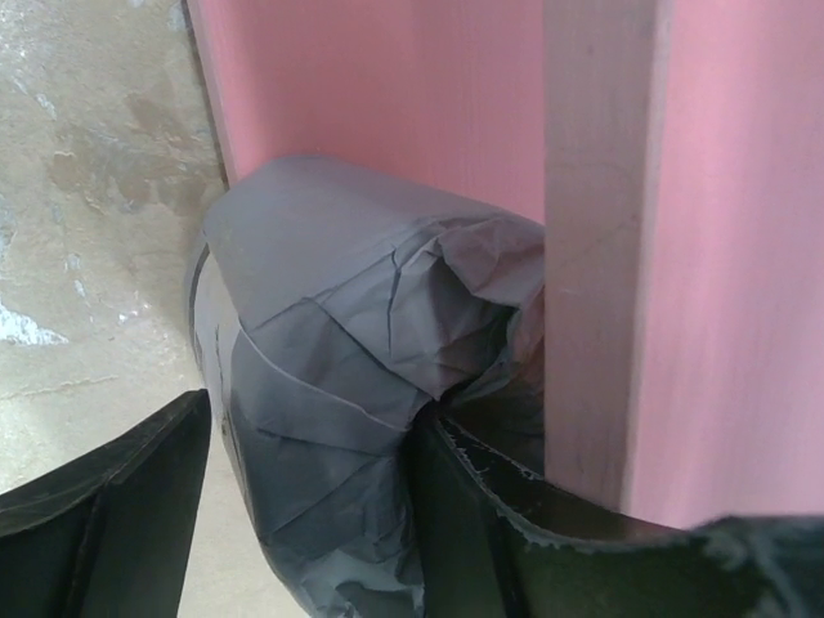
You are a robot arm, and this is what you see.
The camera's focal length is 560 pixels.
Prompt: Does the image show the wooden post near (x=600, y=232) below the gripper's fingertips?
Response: no

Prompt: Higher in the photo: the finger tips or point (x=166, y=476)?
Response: the finger tips

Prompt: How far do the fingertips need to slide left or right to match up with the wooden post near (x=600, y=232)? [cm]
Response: right: 3.9 centimetres

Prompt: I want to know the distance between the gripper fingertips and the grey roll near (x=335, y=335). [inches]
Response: approximately 1.6 inches

